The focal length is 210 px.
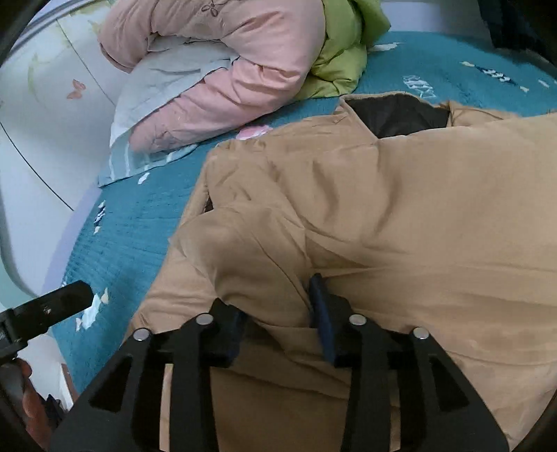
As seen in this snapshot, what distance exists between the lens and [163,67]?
0.279 meters

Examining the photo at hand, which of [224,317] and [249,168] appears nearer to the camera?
[224,317]

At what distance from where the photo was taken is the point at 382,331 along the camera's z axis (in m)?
0.066

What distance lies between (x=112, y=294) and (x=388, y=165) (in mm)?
378

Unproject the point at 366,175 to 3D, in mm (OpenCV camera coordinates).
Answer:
(52, -31, 117)

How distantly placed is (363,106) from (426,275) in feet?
0.644

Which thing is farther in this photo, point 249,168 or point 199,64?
point 199,64

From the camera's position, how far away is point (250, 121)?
338mm

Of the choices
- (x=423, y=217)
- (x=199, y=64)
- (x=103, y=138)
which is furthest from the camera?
(x=103, y=138)

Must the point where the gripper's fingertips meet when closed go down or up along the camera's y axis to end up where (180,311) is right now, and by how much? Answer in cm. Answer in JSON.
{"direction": "down", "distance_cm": 2.1}

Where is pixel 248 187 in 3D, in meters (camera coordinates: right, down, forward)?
(-0.018, -0.024, 0.127)

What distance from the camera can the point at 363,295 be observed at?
0.095 m

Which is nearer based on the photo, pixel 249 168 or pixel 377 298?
pixel 377 298

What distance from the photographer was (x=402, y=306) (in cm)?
8.3

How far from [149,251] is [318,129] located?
266mm

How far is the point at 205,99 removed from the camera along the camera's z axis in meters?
0.283

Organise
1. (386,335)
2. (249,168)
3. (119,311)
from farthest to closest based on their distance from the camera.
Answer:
(119,311) > (249,168) > (386,335)

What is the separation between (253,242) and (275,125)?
0.841 ft

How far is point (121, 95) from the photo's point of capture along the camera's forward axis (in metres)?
0.332

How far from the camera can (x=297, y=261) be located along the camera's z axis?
10.4cm

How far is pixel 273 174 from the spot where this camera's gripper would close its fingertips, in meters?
0.073

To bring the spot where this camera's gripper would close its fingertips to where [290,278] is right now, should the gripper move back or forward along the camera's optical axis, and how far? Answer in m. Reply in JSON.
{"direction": "back", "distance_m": 0.032}

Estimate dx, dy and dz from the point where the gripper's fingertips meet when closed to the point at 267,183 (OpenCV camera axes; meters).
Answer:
(-0.008, -0.063, 0.001)

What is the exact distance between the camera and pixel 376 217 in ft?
0.338

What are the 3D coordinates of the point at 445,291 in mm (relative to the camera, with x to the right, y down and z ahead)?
(78, 31, 75)

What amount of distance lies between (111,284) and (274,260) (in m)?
0.329
